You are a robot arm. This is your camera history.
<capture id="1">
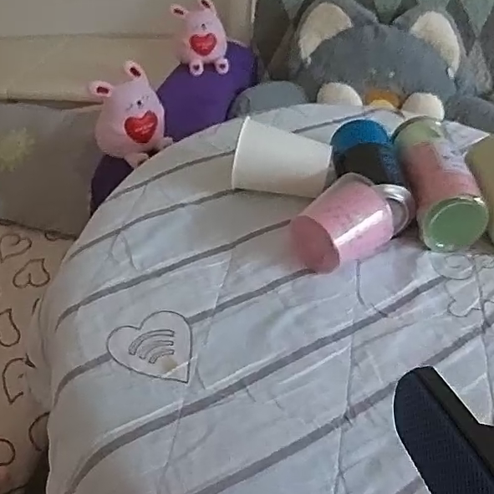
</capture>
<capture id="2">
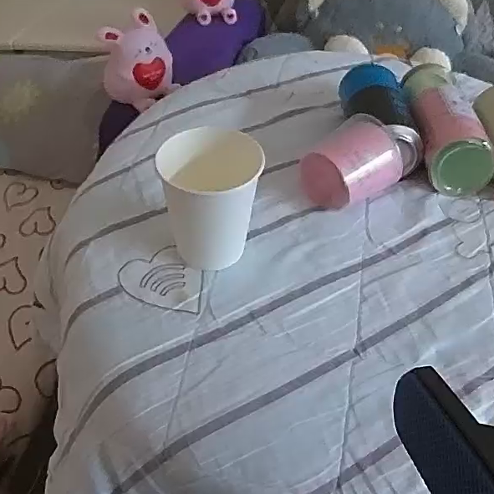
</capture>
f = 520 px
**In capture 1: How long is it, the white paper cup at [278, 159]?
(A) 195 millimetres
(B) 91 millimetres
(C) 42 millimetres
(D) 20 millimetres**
(B)

